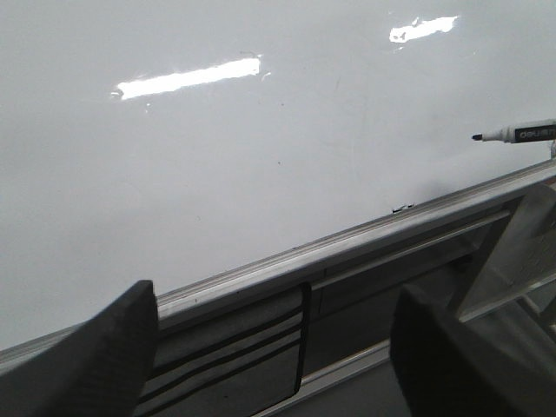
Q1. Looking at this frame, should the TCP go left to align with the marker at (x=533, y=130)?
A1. no

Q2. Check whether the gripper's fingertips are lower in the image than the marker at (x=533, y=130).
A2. yes

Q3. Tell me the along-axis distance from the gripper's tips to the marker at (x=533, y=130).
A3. 0.204 m

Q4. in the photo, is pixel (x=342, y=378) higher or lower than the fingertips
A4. lower

